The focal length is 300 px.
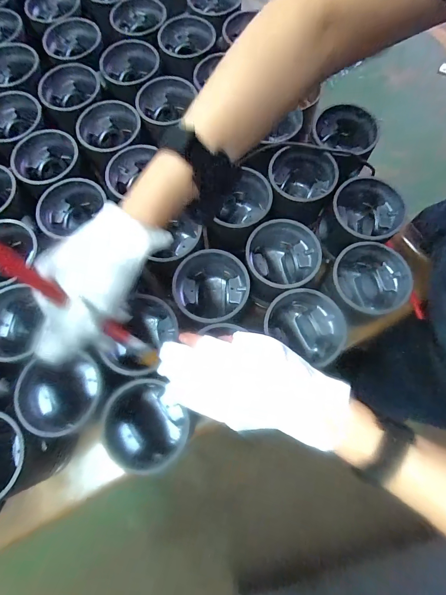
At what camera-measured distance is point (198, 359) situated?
12.38 inches

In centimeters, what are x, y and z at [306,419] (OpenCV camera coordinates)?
(8.2, 12.1, 29.8)

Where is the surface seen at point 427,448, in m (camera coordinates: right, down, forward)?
(0.178, 0.131, 0.262)

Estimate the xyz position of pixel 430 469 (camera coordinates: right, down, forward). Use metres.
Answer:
(0.174, 0.144, 0.253)

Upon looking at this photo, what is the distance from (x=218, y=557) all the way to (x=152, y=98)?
148.9 centimetres

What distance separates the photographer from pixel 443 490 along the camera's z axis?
0.246 m

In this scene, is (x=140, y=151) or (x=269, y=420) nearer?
(x=269, y=420)

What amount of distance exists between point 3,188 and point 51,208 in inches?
4.23

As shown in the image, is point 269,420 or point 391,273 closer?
point 269,420

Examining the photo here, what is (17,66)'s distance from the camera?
49.4 cm

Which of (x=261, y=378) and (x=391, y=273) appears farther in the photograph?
(x=391, y=273)

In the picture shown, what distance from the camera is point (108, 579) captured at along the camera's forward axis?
1.288 m

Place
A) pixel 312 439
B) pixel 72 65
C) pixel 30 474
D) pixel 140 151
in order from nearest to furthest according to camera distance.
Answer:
pixel 312 439 < pixel 30 474 < pixel 140 151 < pixel 72 65

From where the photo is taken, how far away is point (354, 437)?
0.279 m

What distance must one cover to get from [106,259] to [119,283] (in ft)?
0.070

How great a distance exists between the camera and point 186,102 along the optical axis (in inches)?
19.06

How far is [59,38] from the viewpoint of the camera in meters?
0.515

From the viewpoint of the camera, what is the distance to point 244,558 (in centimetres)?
115.4

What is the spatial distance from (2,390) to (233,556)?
48.23 inches

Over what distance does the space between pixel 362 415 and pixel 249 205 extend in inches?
12.38

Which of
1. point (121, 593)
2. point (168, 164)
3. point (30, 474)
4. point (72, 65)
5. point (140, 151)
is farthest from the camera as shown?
point (121, 593)

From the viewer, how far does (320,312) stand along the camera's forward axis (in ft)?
1.179

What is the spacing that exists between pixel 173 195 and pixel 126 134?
12.40 inches
